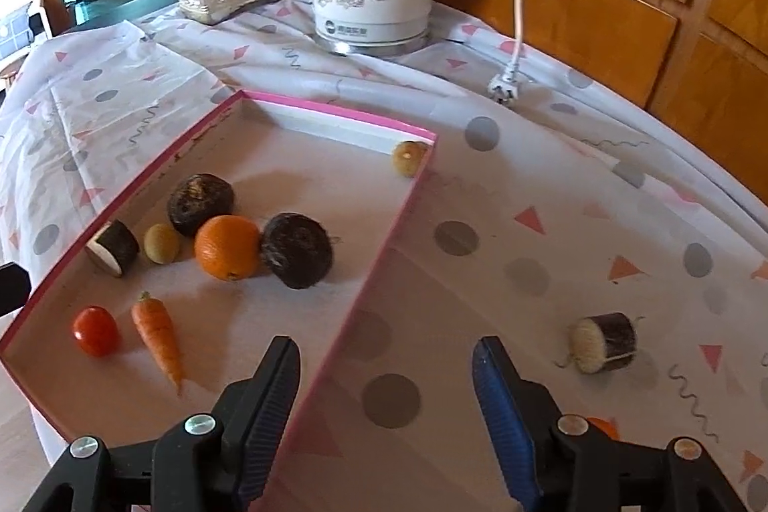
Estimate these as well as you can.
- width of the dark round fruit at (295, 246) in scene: 0.04 metres.
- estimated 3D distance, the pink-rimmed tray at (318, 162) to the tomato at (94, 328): 0.20 metres.
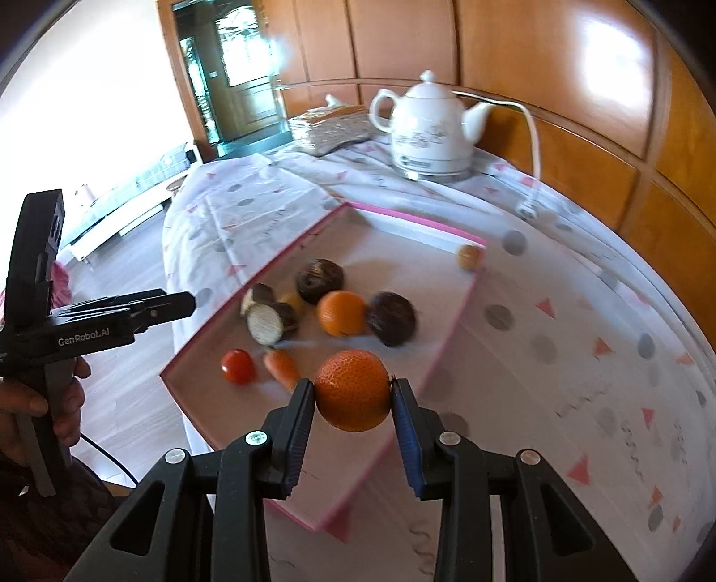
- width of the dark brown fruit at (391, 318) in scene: 0.04 metres.
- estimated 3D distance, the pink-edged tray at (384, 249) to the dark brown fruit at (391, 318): 0.12 metres.
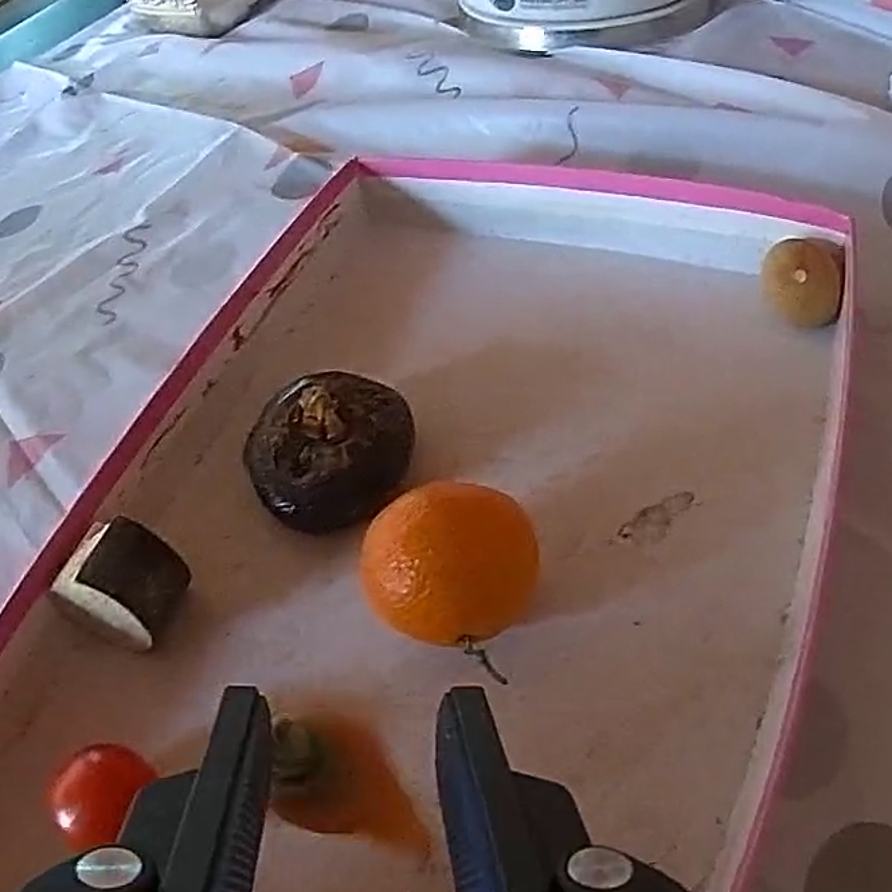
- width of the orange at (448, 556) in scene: 0.04 metres.
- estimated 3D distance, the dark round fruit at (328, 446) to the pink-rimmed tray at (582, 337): 0.09 metres.
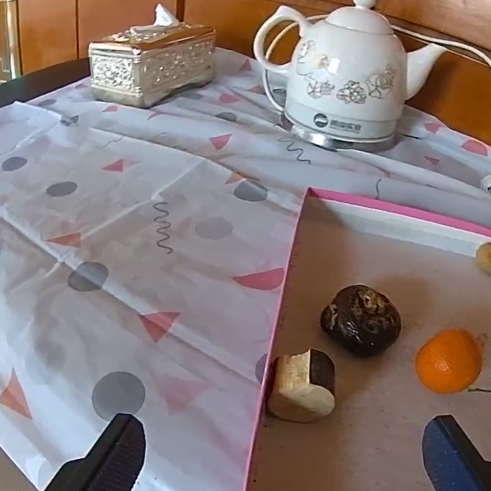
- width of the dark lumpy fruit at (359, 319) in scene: 0.04 metres.
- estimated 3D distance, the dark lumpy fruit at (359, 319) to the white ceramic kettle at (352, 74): 0.31 metres.
